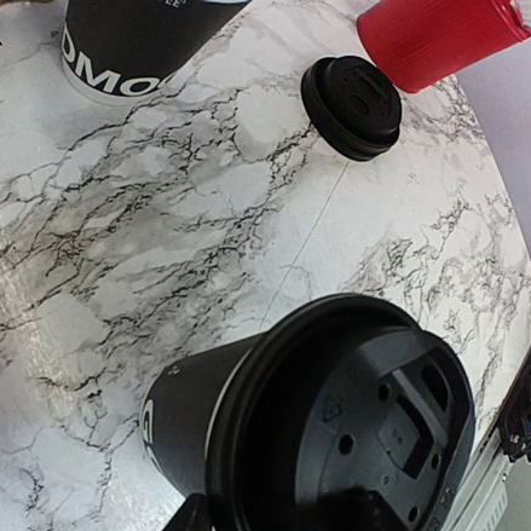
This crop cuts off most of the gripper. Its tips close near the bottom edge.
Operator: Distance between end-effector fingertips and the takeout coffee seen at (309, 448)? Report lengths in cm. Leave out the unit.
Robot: 2.6
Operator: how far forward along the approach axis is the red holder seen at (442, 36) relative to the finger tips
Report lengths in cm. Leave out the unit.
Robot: 30.7
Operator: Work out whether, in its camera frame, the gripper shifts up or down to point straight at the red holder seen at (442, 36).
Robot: up
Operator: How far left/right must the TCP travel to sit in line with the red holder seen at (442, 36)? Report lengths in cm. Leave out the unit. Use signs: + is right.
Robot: +14.5
